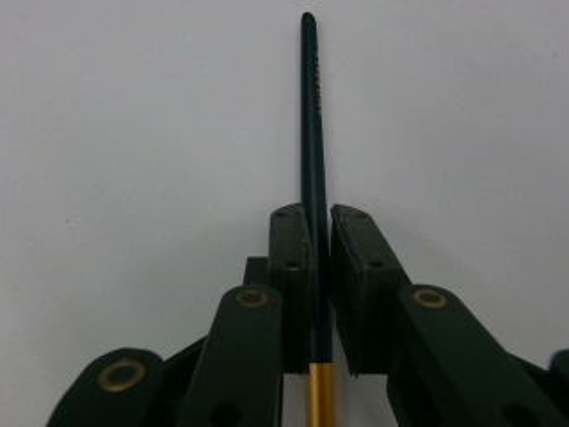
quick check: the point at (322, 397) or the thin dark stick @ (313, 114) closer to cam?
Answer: The nearer one is the point at (322, 397).
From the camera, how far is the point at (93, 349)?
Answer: 0.107 metres, roughly.
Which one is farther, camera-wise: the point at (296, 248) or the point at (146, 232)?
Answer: I think the point at (146, 232).
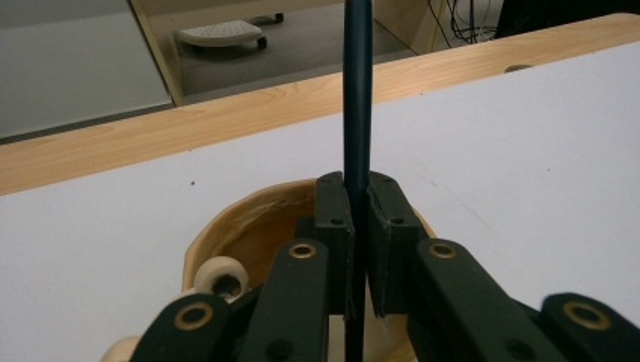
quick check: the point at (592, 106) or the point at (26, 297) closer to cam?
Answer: The nearer one is the point at (26, 297).
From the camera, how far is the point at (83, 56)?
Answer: 1.064 metres, roughly.
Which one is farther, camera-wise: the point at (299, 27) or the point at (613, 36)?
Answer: I think the point at (299, 27).
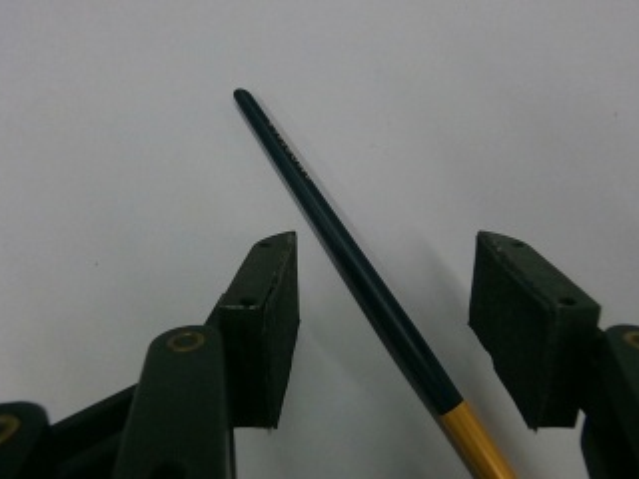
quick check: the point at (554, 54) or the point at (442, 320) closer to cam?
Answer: The nearer one is the point at (442, 320).
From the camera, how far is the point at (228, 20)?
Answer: 0.148 metres, roughly.
